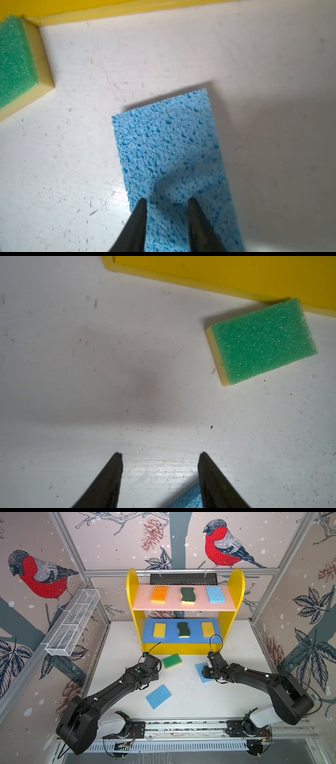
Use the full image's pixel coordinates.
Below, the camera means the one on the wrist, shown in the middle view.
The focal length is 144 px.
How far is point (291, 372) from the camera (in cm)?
18.5
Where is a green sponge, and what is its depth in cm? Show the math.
Location: (263, 342)
Endpoints: (213, 358), (307, 324)
Size in the image = √((307 - 213)² + (358 - 324)²) = 100 px
Physical size ≈ 11.7 cm
Depth = focal length × physical size / size in the image = 144 × 11.7 / 100 = 16.8 cm
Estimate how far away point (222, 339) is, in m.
0.159
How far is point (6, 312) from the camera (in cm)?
15.8
